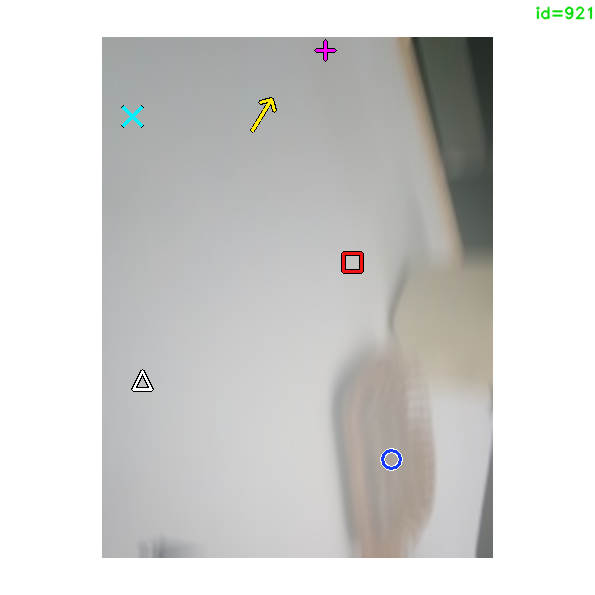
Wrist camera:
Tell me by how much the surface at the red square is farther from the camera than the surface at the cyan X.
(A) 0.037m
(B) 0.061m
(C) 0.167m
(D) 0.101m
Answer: C
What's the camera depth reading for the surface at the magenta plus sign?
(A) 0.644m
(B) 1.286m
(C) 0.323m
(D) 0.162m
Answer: C
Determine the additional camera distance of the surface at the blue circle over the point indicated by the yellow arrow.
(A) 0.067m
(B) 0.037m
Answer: A
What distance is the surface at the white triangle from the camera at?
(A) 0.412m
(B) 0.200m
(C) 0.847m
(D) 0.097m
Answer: B
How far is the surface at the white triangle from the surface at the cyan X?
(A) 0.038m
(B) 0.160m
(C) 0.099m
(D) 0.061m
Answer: C
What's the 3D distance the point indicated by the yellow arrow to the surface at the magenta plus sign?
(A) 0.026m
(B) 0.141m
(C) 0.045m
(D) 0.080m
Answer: D
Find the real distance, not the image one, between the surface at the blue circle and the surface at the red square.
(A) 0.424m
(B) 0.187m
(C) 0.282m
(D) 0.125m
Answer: D
